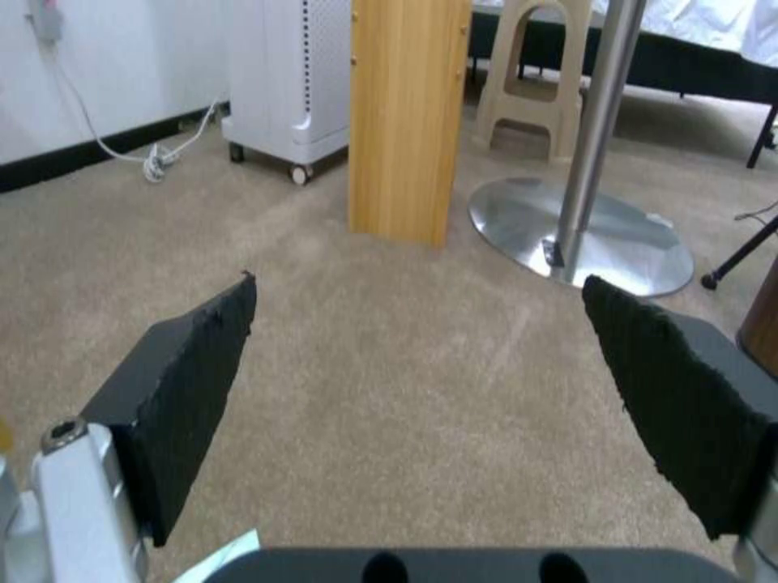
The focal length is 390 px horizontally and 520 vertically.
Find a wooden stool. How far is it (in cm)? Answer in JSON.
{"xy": [533, 102], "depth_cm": 142.5}
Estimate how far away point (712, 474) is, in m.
0.08
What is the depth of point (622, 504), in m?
0.47
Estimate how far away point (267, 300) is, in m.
0.72
